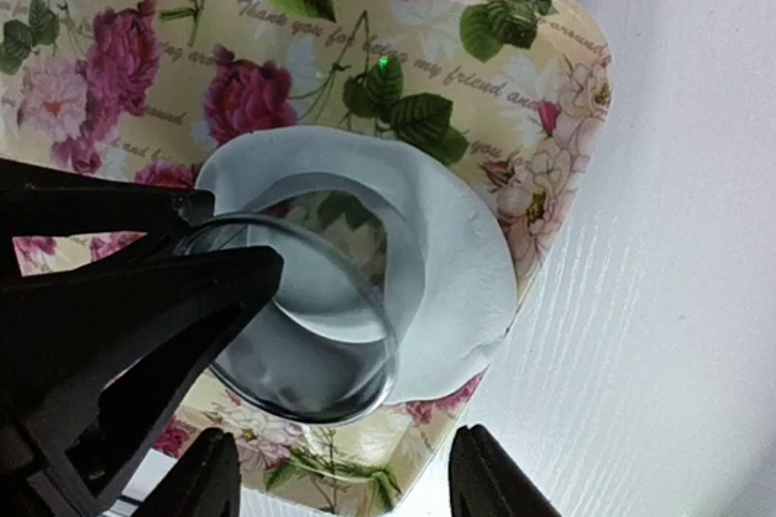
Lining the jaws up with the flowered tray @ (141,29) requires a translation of 2.7 inches to the left and 2.8 inches up.
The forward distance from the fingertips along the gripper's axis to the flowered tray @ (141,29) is 3.6 inches.
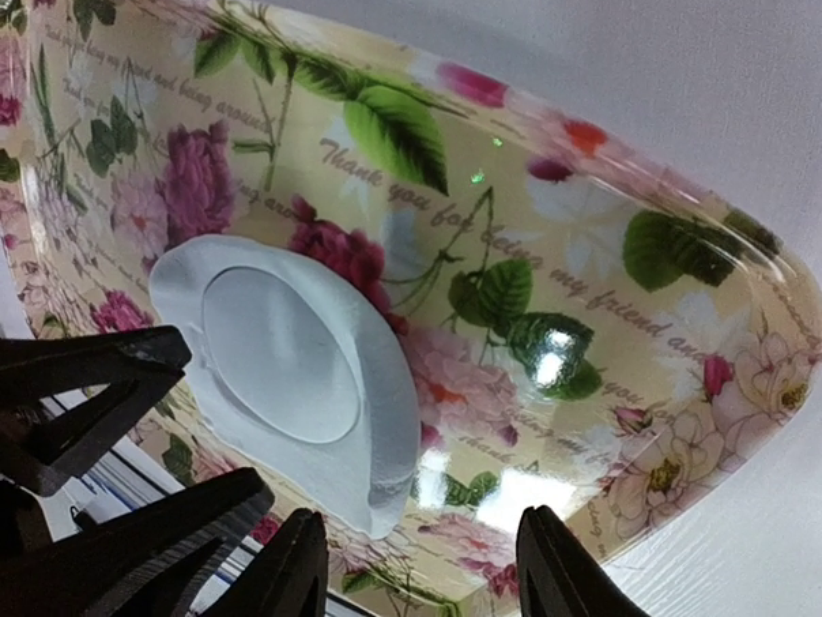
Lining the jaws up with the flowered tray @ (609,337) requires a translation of 1.3 inches to the right and 1.6 inches up.
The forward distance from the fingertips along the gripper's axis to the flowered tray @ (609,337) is 0.4 inches.
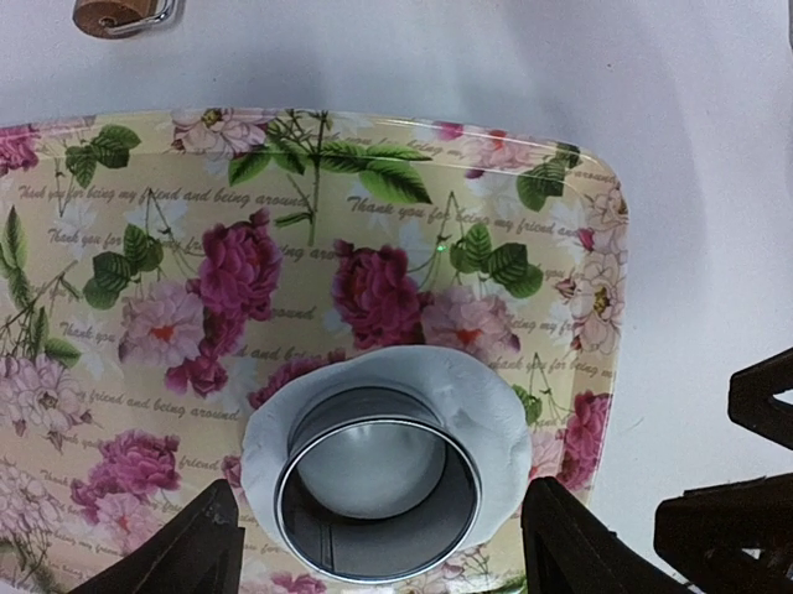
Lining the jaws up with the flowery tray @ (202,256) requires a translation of 2.4 inches to the left and 1.6 inches up.
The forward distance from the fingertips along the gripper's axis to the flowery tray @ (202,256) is 2.4 inches.
